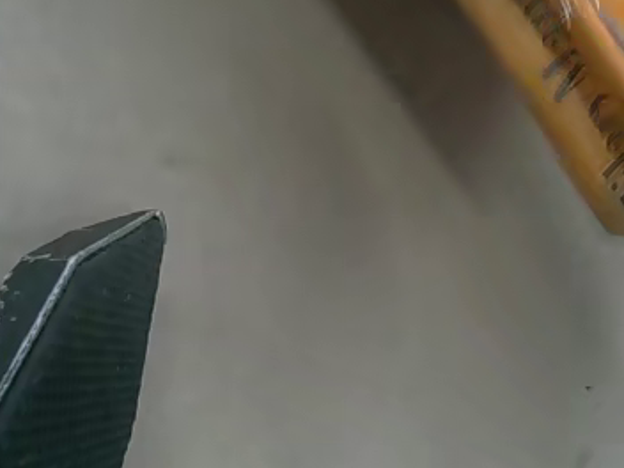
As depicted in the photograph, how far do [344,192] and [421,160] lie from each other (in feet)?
0.079

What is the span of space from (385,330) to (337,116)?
4.2 cm

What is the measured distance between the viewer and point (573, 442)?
0.490 ft

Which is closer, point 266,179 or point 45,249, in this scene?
point 45,249

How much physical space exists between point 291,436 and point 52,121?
0.061 m

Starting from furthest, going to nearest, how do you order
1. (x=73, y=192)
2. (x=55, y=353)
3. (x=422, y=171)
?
(x=422, y=171) > (x=73, y=192) > (x=55, y=353)

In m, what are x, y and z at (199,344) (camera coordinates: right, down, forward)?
(-0.017, 0.017, 0.108)

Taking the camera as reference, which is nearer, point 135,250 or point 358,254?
point 135,250

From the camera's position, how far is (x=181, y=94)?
11.6 cm

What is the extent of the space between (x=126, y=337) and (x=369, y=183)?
0.212ft

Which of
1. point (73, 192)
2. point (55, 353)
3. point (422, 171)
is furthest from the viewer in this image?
point (422, 171)

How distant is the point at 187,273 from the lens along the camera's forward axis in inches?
4.31

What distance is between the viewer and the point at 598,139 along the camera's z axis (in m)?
0.125

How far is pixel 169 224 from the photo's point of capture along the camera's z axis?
0.110 m

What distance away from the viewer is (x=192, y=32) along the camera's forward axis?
120mm

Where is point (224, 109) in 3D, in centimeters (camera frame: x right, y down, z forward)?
(-1.5, -2.2, 12.1)

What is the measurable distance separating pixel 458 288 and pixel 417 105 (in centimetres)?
4.1

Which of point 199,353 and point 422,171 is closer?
point 199,353

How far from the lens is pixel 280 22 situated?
13.3cm

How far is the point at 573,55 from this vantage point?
0.119m

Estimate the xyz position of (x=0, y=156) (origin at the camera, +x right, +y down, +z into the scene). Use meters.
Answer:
(-0.043, -0.011, 0.098)

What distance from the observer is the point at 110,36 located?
0.366 feet
